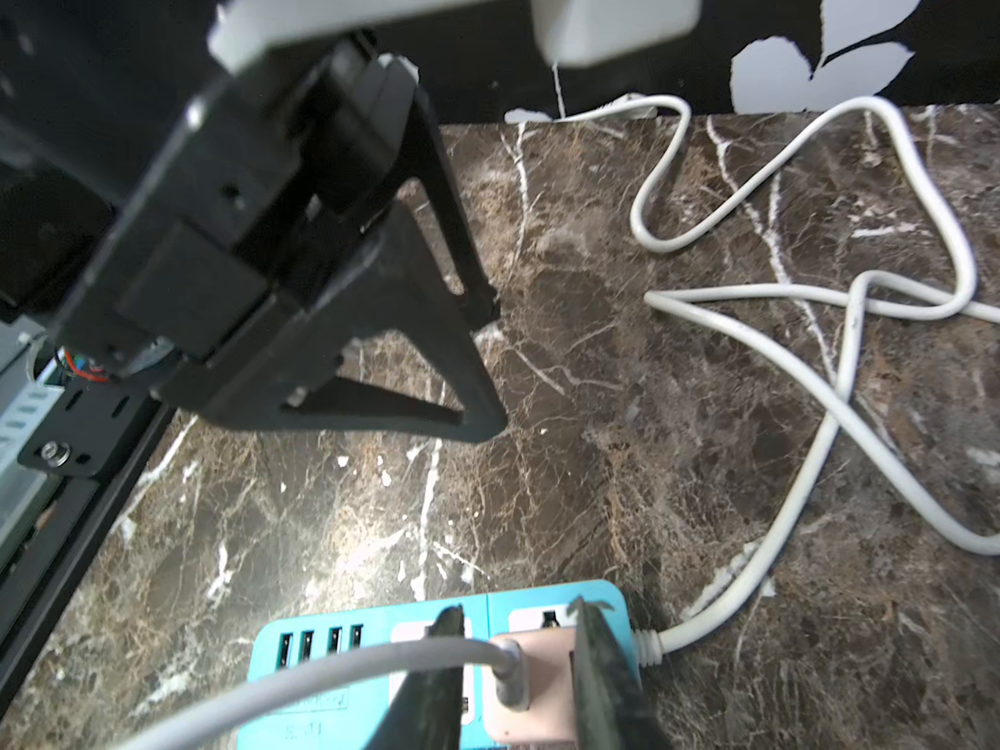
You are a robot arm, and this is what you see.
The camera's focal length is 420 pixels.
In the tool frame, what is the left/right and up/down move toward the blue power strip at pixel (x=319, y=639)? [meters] You'd move 0.082m left and 0.081m down.
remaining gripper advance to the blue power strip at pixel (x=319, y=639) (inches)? Roughly 2.0in.
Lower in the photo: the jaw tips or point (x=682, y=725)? In the photo, point (x=682, y=725) appears lower than the jaw tips.
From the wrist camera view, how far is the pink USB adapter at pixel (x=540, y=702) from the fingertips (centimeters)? Close to 3.5cm.
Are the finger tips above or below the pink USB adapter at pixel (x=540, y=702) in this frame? In the frame, the finger tips are above the pink USB adapter at pixel (x=540, y=702).
